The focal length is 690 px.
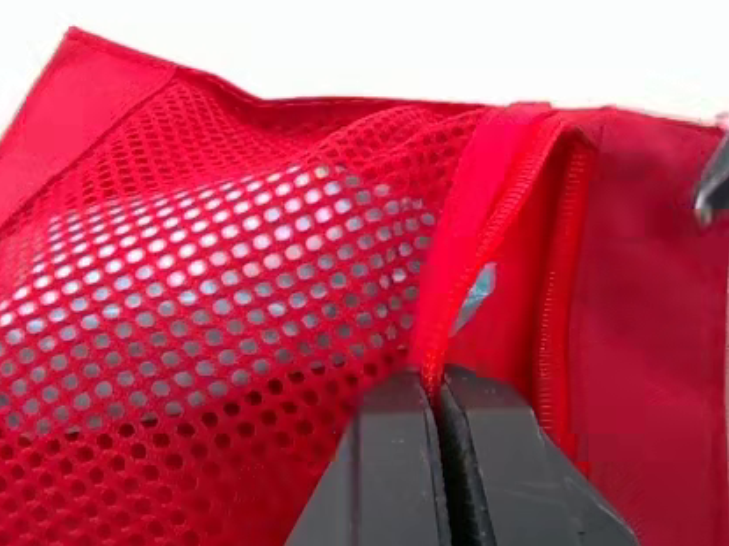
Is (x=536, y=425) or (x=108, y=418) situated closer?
(x=536, y=425)

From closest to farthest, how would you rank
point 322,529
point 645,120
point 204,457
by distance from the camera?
point 322,529 → point 204,457 → point 645,120

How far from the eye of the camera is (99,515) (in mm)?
103

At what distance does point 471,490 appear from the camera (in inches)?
2.56

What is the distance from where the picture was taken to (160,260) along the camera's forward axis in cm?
12.5

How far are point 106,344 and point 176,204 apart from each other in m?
0.032

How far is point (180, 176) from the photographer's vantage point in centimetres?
16.2

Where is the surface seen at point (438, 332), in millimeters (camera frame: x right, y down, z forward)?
(11, 9, 99)

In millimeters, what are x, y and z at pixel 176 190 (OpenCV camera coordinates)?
(-39, -17, 143)

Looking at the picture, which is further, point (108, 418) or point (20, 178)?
point (20, 178)

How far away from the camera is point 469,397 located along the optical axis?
7.9cm

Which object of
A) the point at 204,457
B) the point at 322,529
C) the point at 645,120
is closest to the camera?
the point at 322,529

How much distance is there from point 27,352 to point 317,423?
0.174ft

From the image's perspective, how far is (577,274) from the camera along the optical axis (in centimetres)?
13.1

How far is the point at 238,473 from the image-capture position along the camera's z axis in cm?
10.5

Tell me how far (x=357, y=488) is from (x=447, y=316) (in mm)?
42

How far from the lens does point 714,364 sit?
12.6cm

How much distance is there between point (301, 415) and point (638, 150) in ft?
0.287

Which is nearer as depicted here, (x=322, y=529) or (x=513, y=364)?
(x=322, y=529)

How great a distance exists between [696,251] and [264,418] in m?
0.090

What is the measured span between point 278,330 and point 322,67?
0.133 metres

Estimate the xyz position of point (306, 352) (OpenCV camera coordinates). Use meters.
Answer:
(-0.009, 0.013, 0.113)

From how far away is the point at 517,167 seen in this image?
0.118 metres
